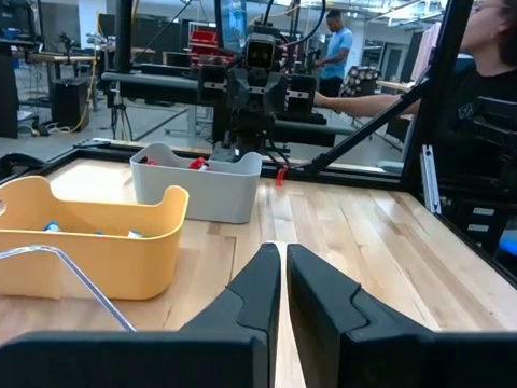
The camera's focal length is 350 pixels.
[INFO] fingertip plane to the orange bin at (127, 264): 18.2 cm.
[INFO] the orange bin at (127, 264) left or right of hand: Left.
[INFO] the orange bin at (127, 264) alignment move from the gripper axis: 12.5 cm to the left; 11.2 cm down.
